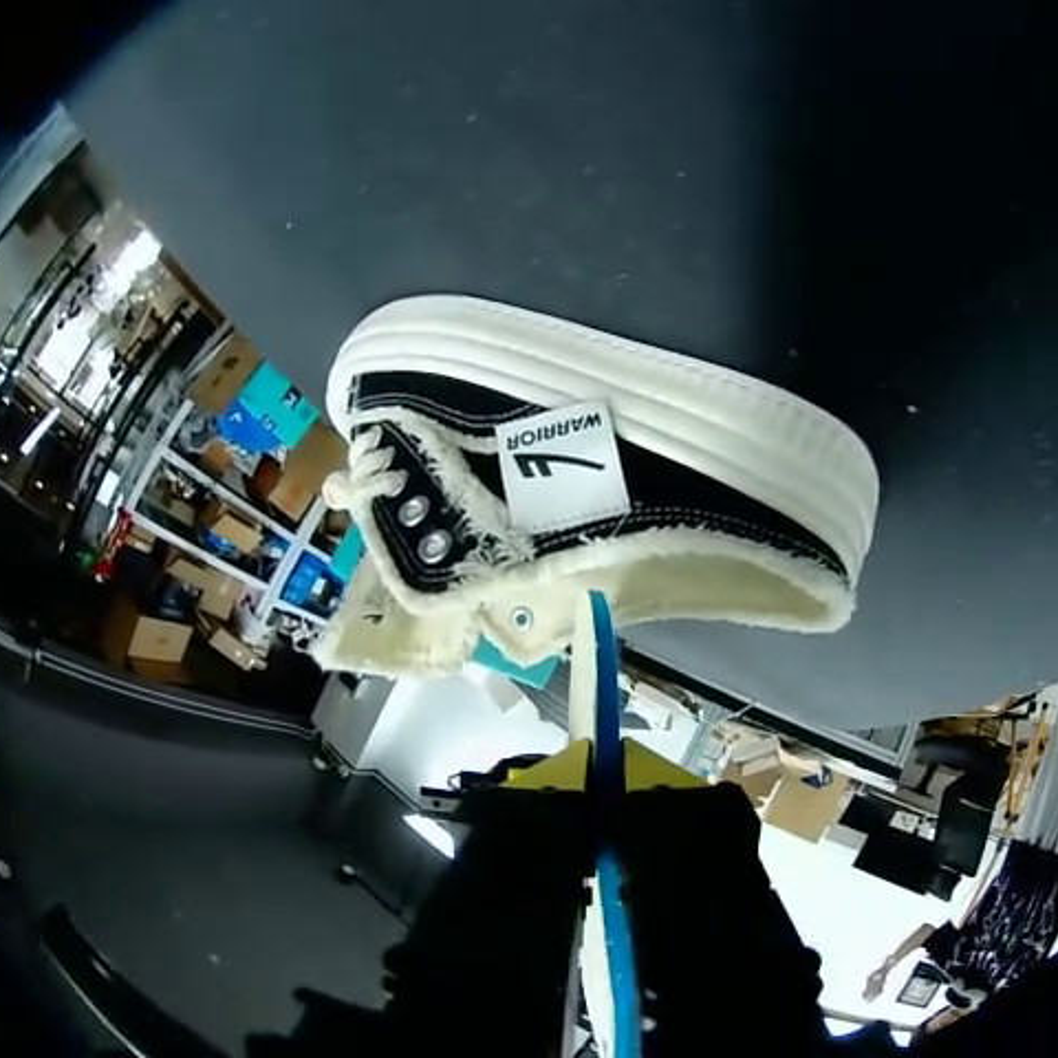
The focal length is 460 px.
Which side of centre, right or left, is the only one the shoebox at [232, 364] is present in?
left
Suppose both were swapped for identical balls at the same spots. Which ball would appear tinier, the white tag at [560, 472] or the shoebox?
the shoebox
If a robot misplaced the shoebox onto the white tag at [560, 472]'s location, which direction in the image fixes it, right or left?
left
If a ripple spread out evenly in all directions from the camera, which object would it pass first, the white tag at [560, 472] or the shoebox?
the white tag
